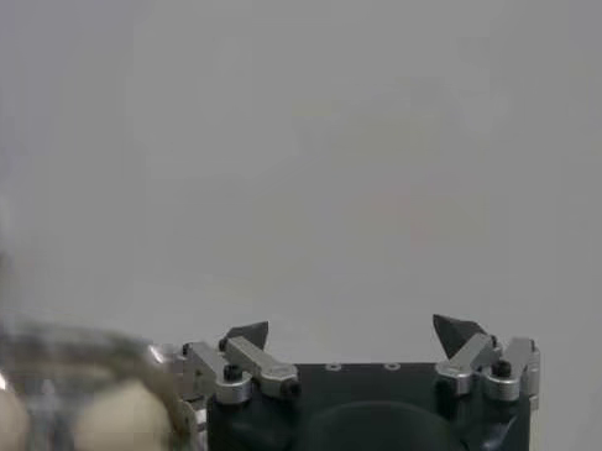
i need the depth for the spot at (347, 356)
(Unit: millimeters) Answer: about 583 millimeters
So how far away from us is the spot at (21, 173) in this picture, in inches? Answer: about 36.0 inches
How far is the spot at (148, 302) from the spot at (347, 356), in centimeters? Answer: about 36.8 centimeters
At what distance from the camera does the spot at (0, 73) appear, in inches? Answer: about 39.6 inches
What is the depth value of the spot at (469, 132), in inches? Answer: about 22.1 inches
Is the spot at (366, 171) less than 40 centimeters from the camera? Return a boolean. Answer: false
